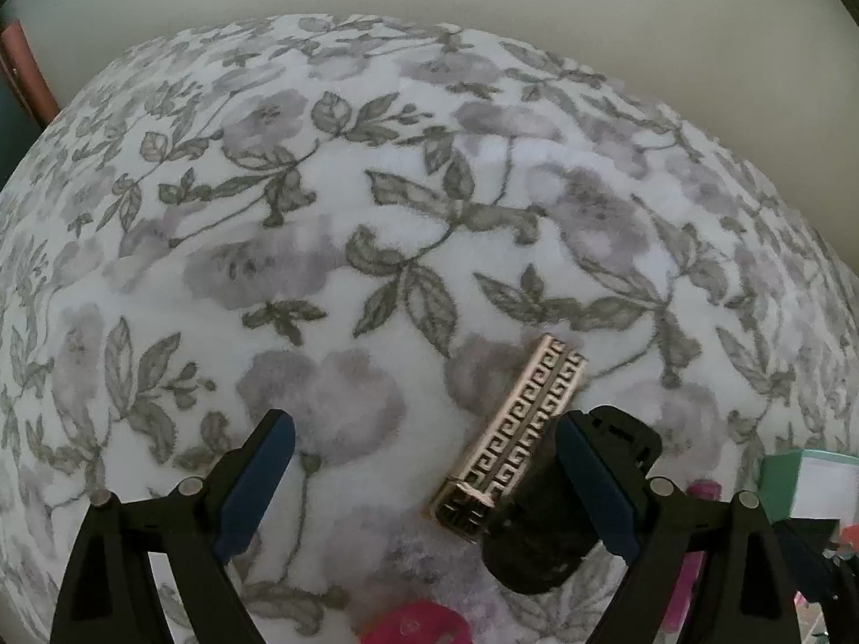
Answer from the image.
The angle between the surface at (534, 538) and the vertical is 71 degrees.
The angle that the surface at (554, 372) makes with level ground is 0 degrees.
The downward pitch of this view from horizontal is 70 degrees.
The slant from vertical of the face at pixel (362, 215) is 90 degrees.
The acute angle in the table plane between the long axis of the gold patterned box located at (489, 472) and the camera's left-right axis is 53 degrees.
